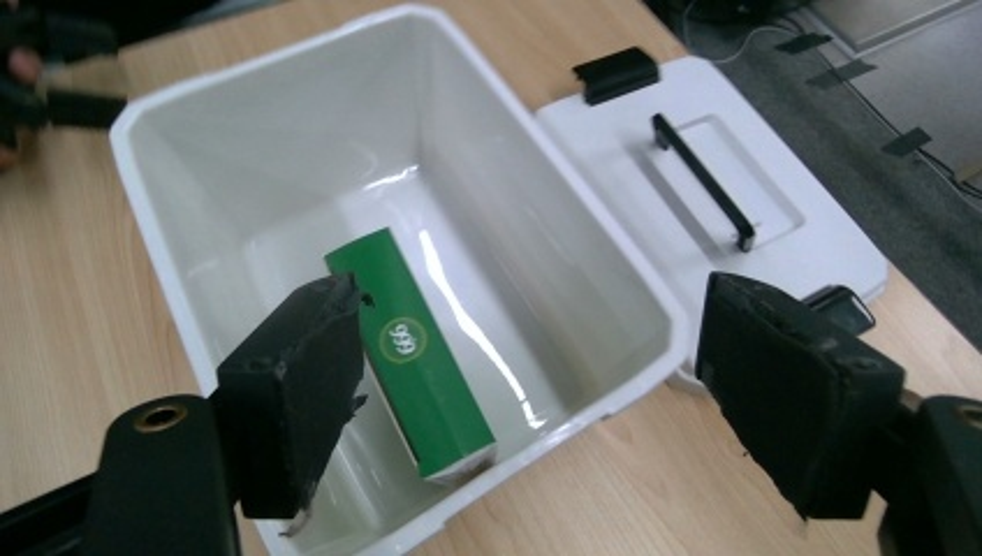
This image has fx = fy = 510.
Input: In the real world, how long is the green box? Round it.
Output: 9 cm
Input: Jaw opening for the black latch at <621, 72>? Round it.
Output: 3 cm
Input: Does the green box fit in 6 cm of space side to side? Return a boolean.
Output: True
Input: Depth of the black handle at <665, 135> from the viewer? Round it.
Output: 34 cm
